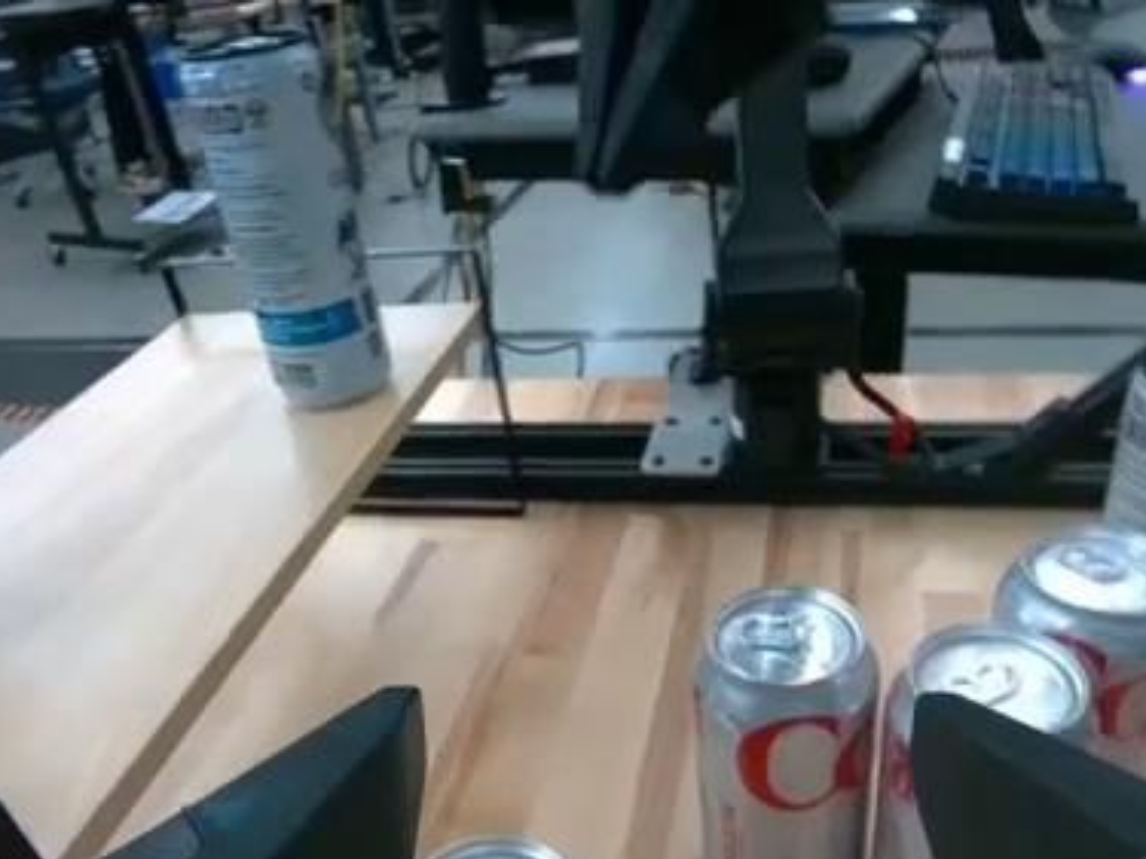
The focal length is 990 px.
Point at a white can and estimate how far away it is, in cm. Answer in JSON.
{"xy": [261, 123], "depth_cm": 39.8}
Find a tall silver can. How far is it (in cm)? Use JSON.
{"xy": [786, 674], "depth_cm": 32.4}
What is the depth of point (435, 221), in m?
3.960
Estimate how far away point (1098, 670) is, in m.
0.334
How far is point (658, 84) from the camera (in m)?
0.261
